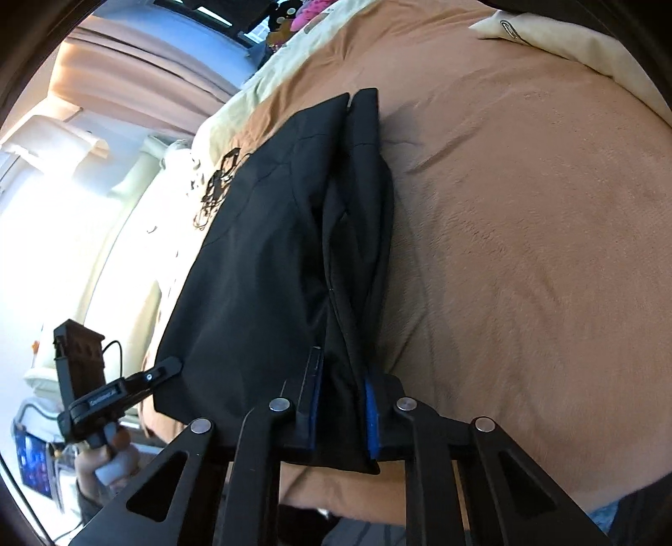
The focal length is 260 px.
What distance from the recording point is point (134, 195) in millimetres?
1172

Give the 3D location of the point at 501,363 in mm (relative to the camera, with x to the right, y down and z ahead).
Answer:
(68, 32, 91)

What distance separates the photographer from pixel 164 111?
3.741 ft

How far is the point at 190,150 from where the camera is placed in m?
1.221

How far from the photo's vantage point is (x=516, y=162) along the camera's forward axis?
4.34 inches

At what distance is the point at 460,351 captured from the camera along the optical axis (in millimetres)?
106

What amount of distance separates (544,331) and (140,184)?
192.2 centimetres

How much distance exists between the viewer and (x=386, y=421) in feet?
0.239

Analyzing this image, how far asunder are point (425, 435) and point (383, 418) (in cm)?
1.6

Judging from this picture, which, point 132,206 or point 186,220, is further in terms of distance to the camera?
point 132,206

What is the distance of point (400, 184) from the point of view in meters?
0.172

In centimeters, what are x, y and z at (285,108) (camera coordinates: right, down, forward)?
(-16.2, -54.3, 63.4)

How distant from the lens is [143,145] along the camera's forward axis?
1263 millimetres

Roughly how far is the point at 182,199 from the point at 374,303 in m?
1.196

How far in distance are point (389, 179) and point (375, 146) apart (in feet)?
0.091

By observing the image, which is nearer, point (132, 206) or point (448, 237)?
point (448, 237)

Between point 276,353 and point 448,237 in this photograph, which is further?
point 276,353

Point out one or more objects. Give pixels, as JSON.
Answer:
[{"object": "cream duvet", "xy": [566, 38]}]
